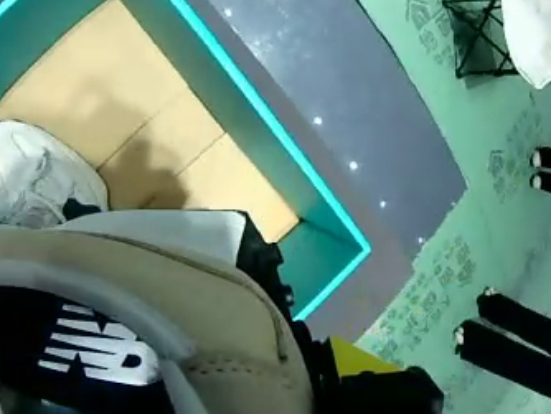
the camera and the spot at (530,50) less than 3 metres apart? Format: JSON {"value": true}
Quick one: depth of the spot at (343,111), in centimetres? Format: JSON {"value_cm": 131.7}
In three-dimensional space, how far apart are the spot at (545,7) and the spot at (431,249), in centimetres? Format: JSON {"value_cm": 138.8}
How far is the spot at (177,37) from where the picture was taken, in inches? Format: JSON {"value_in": 10.4}
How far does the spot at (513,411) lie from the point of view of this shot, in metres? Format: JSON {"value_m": 2.670}
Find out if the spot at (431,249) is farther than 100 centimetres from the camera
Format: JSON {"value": true}
